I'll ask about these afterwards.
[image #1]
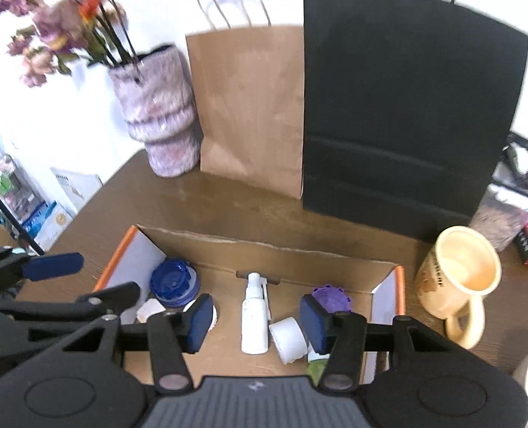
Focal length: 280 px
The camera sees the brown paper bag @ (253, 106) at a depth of 15.2 inches.
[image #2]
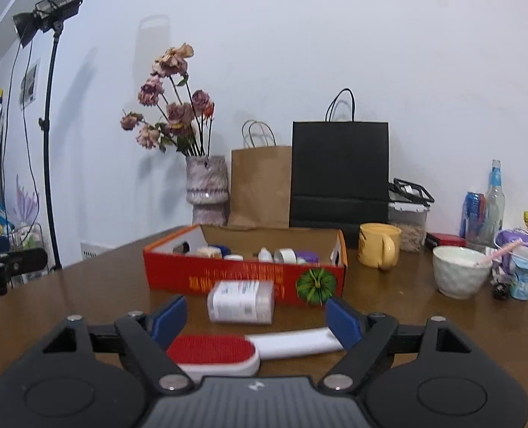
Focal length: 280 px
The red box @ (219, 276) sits 16.0 inches from the camera.
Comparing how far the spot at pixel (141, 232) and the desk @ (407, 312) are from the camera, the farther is the spot at pixel (141, 232).
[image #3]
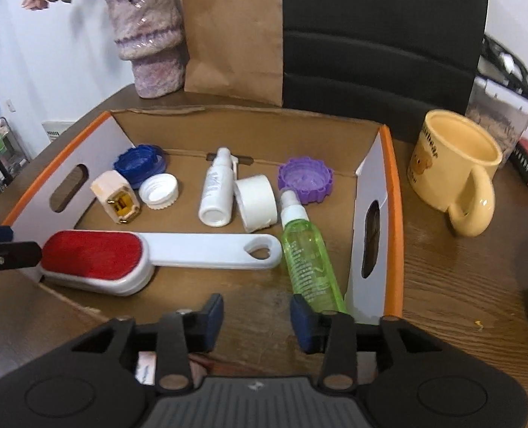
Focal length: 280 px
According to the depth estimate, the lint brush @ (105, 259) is 7.8 inches from the camera.
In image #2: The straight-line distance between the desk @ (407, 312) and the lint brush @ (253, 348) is 9.6 inches.
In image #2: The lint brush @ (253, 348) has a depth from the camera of 10.0 inches.
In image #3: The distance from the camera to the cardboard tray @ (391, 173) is 7.4 inches.
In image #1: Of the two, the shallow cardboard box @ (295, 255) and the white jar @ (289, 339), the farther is the shallow cardboard box.
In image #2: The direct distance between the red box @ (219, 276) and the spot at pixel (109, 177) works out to 39.2 inches.
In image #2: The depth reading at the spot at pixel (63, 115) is 48.0 inches.
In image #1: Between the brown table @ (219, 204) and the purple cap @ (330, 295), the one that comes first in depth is the purple cap.
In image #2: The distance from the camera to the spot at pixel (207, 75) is 34.5 inches.
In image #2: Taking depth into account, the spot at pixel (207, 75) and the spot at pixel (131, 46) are 19.0 inches apart.
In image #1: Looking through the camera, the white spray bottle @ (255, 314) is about 11.3 inches away.
